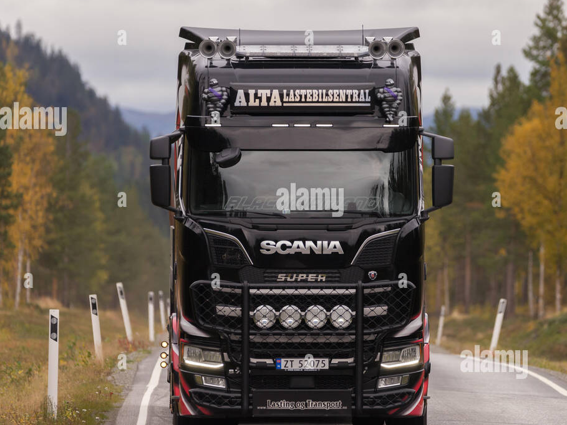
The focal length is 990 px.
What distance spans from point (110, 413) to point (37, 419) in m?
1.19

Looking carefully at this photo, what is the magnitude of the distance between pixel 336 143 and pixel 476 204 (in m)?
57.8

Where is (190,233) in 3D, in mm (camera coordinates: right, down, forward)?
(-969, 218, 10371)

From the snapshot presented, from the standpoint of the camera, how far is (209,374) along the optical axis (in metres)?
10.3

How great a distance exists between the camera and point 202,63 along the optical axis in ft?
36.0

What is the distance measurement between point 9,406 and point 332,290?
18.1 feet

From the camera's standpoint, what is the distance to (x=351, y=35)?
1167 cm

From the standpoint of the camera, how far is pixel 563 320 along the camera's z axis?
131 ft

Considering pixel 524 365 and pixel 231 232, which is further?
pixel 524 365

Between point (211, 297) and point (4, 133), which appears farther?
point (4, 133)

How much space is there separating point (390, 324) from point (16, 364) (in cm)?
1267

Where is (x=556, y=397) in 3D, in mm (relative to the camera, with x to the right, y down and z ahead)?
(4372, 2966, 15748)

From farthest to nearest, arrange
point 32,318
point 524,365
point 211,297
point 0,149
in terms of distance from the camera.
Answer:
point 0,149 → point 32,318 → point 524,365 → point 211,297

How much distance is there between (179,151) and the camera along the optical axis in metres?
11.1

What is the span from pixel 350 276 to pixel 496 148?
54202 mm

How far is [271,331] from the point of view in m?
10.1

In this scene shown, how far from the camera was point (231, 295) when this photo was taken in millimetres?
10161

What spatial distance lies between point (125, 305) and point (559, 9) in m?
46.8

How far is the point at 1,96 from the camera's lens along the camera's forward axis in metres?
52.2

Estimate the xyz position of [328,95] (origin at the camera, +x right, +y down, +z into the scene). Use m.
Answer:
(0.48, -1.26, 10.70)

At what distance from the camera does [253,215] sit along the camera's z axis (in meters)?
10.4

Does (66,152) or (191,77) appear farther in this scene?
(66,152)

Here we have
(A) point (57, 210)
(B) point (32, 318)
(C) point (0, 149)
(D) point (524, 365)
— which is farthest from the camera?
(A) point (57, 210)
